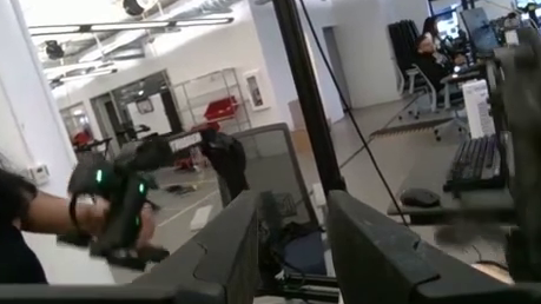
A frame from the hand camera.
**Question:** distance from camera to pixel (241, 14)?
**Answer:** About 544 cm

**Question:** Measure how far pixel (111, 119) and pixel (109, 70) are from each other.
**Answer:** About 74 cm

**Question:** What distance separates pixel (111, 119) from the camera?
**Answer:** About 558 cm

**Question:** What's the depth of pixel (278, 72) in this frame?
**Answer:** About 558 cm

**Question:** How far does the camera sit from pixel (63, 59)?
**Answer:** About 541 cm

